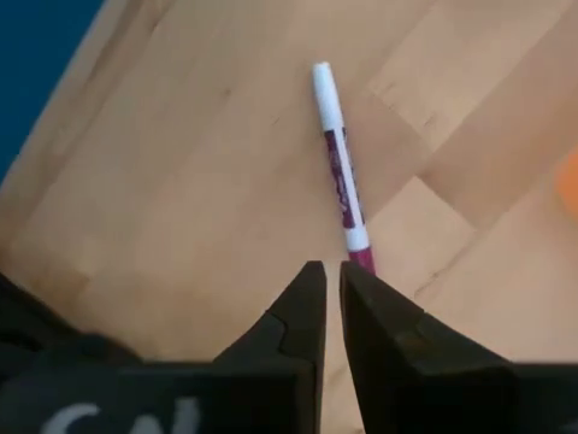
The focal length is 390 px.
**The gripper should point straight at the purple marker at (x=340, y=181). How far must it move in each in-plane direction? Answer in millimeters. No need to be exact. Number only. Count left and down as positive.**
-13, -4

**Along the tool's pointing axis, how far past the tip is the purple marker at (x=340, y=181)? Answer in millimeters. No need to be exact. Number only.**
91

